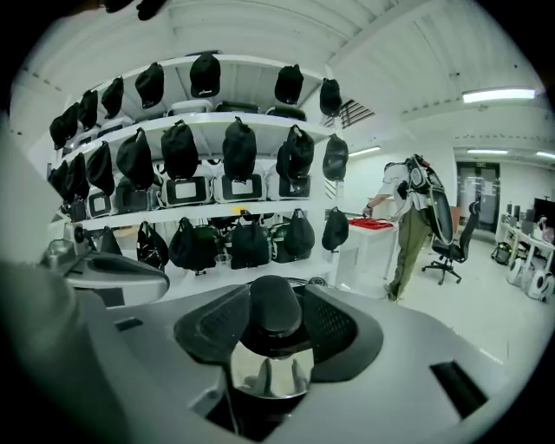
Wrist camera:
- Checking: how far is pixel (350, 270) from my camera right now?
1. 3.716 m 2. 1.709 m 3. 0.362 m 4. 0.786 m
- 2
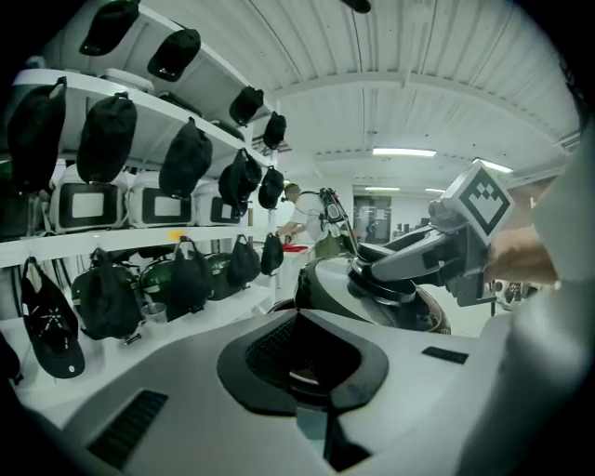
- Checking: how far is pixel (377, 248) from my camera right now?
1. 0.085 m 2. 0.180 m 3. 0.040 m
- 2
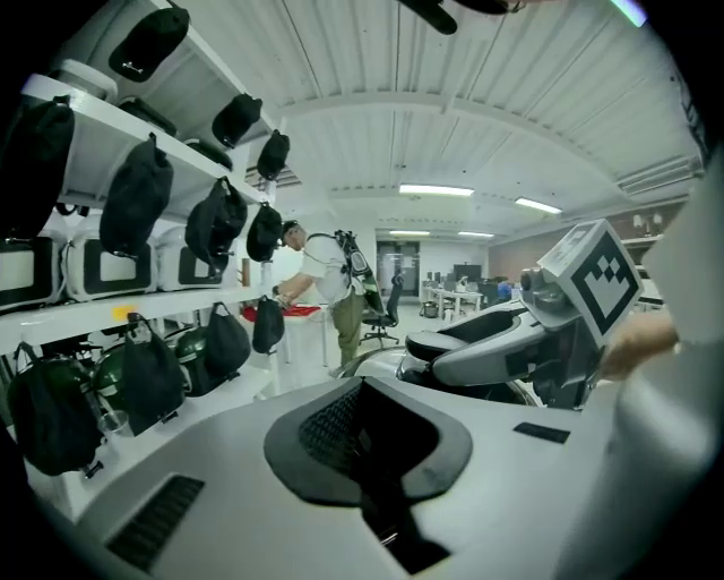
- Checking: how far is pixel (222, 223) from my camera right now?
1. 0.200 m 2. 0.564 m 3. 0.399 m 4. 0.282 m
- 3
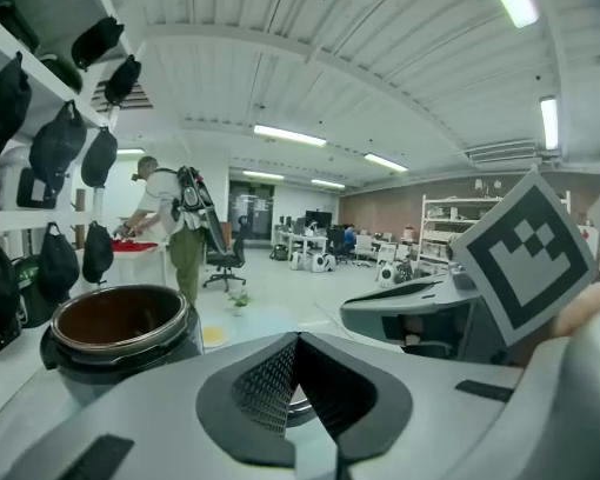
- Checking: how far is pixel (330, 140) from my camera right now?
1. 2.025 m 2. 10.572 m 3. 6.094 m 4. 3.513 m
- 4
